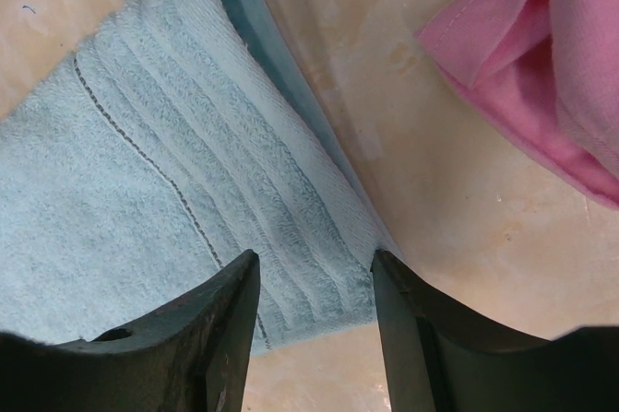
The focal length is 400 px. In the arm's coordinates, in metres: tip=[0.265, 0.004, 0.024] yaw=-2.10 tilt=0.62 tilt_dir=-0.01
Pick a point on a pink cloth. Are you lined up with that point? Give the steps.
Pink cloth: at (580, 57)
Going straight down, the gripper lands at: (327, 247)
Error right in the picture ≈ 0.067 m
Error up in the picture ≈ 0.070 m
Picture right, in the arm's axes = (cos(yaw), sin(yaw)) = (cos(-2.10), sin(-2.10)) = (-0.505, -0.863)
Picture up, in the arm's axes = (-sin(yaw), cos(yaw)) = (0.863, -0.505)
Move = error right × picture right + error up × picture up = 0.067 × (-0.505, -0.863) + 0.070 × (0.863, -0.505) = (0.027, -0.093) m
Goal = tip + move = (0.265, 0.004) + (0.027, -0.093) = (0.292, -0.089) m
Length of the move = √(0.027² + (-0.093)²) = 0.097 m
Lined up (within 0.02 m)? 0.097 ≥ 0.02, so no
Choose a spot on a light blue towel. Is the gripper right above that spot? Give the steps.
Light blue towel: at (154, 168)
Going straight down, the gripper lands at: (327, 247)
Error right in the picture ≈ -0.075 m
Error up in the picture ≈ 0.026 m
Picture right, in the arm's axes = (cos(yaw), sin(yaw)) = (cos(-2.10), sin(-2.10)) = (-0.505, -0.863)
Picture up, in the arm's axes = (-sin(yaw), cos(yaw)) = (0.863, -0.505)
Move = error right × picture right + error up × picture up = -0.075 × (-0.505, -0.863) + 0.026 × (0.863, -0.505) = (0.060, 0.052) m
Goal = tip + move = (0.265, 0.004) + (0.060, 0.052) = (0.325, 0.056) m
Length of the move = √(0.060² + 0.052²) = 0.079 m
Lined up (within 0.02 m)? 0.079 ≥ 0.02, so no
